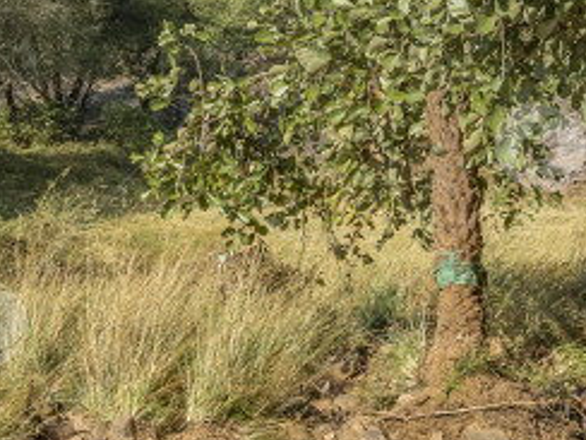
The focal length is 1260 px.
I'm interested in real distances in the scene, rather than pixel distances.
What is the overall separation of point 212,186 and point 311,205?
2.36 ft

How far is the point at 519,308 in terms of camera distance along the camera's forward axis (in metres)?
8.95

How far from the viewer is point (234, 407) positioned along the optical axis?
7452 millimetres

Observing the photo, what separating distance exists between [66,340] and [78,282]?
134cm

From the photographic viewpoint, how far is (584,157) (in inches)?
702

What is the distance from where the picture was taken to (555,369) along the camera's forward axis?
8.02m

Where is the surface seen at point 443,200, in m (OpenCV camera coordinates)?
(0.85, -0.12, 7.49)

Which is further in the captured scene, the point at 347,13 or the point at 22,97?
the point at 22,97

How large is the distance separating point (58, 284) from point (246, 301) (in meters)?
1.94

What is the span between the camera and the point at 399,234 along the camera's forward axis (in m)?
12.9

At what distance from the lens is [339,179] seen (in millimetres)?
6950

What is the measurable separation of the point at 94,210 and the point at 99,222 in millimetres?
422

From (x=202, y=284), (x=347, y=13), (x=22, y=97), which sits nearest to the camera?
(x=347, y=13)

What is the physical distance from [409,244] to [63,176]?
8.29m

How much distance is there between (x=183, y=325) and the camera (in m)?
8.03

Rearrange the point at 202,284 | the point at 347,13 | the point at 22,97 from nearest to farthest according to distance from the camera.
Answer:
the point at 347,13, the point at 202,284, the point at 22,97

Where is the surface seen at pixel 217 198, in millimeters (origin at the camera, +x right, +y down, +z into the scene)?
(-386, -110, 6352)

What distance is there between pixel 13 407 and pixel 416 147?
2.74 meters

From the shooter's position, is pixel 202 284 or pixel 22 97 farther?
pixel 22 97

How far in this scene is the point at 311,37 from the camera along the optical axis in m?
4.74

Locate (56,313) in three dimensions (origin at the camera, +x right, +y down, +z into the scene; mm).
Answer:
(-1560, 619, 8196)

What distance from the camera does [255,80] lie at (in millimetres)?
6189
